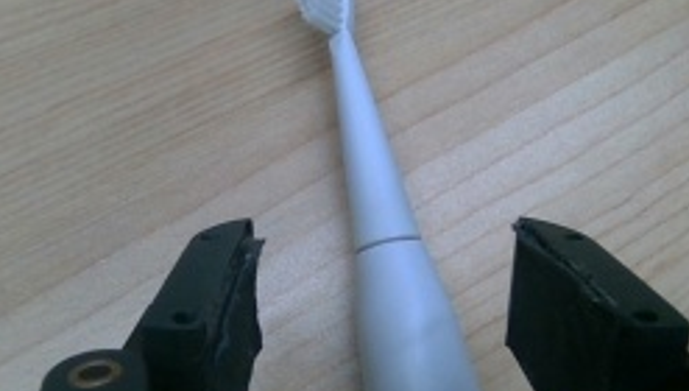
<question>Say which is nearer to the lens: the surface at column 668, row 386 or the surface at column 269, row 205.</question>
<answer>the surface at column 668, row 386</answer>
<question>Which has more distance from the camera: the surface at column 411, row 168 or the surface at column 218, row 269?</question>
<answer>the surface at column 411, row 168</answer>
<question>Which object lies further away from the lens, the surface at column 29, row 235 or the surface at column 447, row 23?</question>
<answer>the surface at column 447, row 23</answer>
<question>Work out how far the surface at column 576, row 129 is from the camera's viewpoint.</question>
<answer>about 16.7 cm</answer>
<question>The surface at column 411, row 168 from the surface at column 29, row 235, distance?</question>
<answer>about 9.9 cm</answer>
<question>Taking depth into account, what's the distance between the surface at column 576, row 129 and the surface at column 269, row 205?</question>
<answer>about 8.5 cm</answer>
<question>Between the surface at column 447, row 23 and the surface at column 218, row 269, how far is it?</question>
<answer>about 11.8 cm</answer>
